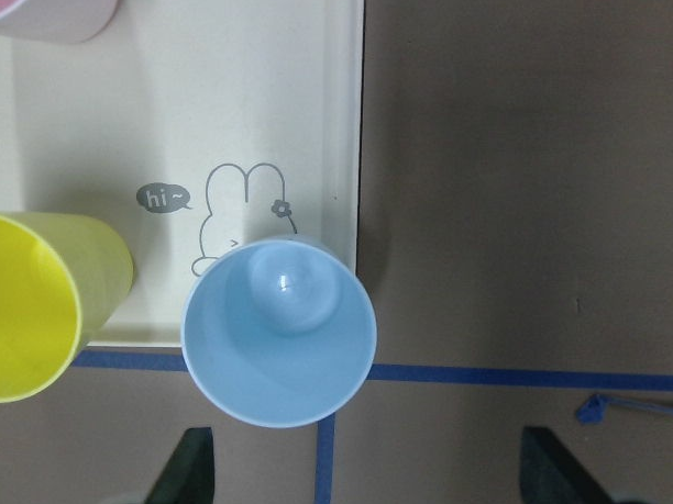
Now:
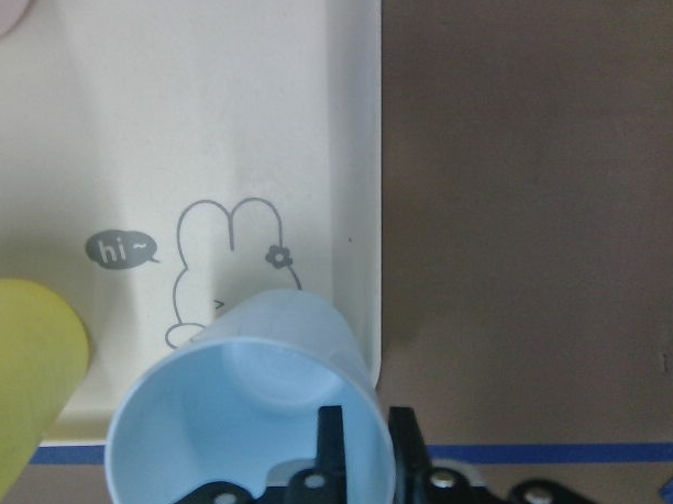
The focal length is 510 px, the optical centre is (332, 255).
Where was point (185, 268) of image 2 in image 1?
[210, 214]
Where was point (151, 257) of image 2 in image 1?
[185, 205]
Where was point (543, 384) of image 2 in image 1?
[481, 319]
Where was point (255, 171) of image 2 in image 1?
[267, 143]
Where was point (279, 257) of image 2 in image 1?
[282, 209]
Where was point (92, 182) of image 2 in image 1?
[146, 146]
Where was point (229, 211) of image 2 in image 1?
[246, 172]
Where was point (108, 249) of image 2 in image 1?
[153, 197]
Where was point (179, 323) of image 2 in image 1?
[203, 256]
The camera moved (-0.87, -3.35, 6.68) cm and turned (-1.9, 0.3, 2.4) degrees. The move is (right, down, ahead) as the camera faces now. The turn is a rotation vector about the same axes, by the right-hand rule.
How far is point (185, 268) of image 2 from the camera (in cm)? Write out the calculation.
Match in image 1: (210, 214)
Lens distortion: small
Corrected for the turn = (210, 214) rotated by (1.9, -0.3, -2.4) degrees = (205, 202)
Shift in y = 202 - 268 = -66 px
Pixels from centre = 202 - 255 = -53 px
Depth = (focal length * move down - pixels from centre * move ahead) / shift = (510 * (-3.35) - (-53) * 6.68) / (-66) = (-1708.5 - (-354.04)) / (-66) = -1354.46 / (-66) = 20.5 cm
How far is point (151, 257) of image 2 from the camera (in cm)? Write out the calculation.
Match in image 1: (185, 205)
Lens distortion: small
Corrected for the turn = (185, 205) rotated by (1.9, -0.3, -2.4) degrees = (179, 194)
Shift in y = 194 - 257 = -63 px
Pixels from centre = 194 - 255 = -61 px
Depth = (focal length * move down - pixels from centre * move ahead) / shift = (510 * (-3.35) - (-61) * 6.68) / (-63) = (-1708.5 - (-407.48)) / (-63) = -1301.02 / (-63) = 20.7 cm
